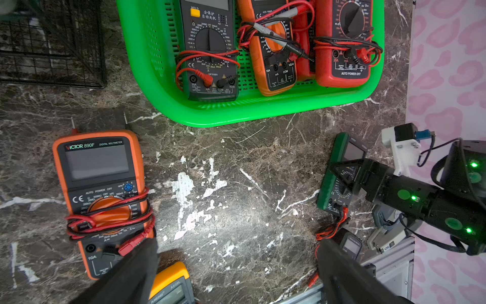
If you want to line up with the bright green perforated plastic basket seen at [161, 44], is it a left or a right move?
left
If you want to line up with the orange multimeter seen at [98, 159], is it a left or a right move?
left
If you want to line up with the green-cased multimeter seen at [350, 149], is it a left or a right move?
right
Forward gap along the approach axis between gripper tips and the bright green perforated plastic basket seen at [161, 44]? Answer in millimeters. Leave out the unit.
210
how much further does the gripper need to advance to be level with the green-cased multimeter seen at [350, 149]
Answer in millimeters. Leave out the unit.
278
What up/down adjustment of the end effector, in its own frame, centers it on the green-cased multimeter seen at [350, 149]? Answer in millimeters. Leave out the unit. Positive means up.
-79
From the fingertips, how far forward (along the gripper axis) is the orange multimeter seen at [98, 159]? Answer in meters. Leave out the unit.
0.110
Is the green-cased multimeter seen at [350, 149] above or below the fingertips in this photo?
above
